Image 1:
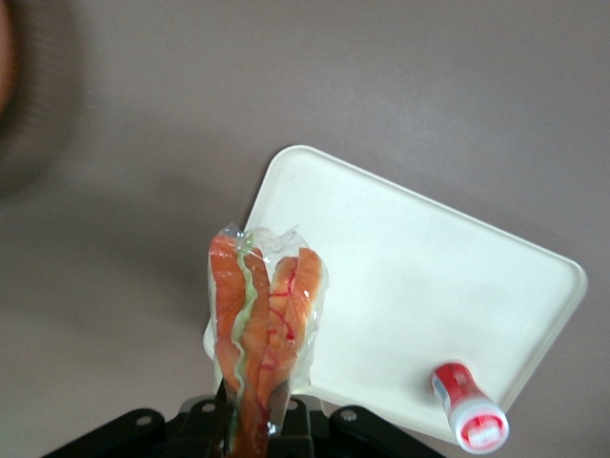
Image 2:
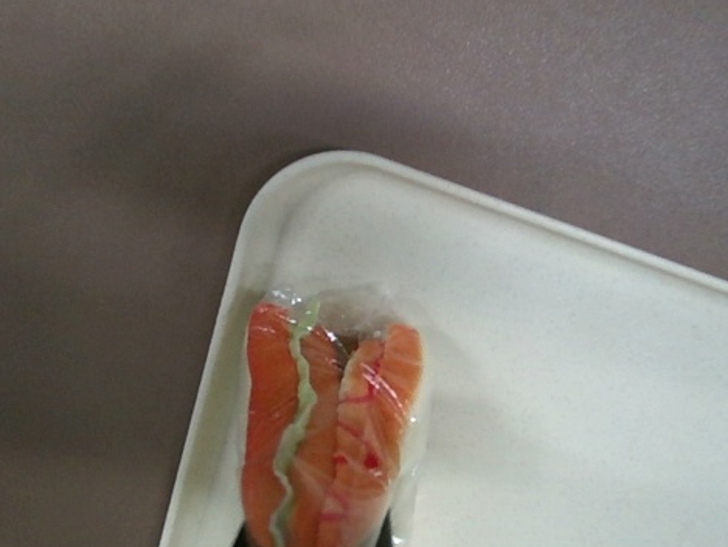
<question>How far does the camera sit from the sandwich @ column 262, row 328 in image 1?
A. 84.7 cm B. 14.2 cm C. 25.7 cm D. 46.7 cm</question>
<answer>B</answer>
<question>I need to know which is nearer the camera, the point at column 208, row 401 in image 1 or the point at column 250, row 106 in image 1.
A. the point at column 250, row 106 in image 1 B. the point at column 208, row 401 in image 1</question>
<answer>B</answer>
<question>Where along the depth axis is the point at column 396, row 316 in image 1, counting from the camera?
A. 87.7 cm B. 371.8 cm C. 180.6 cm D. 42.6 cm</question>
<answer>D</answer>
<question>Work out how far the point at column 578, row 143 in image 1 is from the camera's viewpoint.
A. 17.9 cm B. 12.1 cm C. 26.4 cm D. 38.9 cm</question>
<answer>D</answer>
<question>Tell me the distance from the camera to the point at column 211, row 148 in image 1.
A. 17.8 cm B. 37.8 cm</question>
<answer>B</answer>
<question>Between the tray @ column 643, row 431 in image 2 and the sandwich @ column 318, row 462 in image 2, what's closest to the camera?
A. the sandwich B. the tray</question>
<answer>A</answer>
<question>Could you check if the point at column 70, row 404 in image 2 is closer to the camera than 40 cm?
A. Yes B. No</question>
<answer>A</answer>
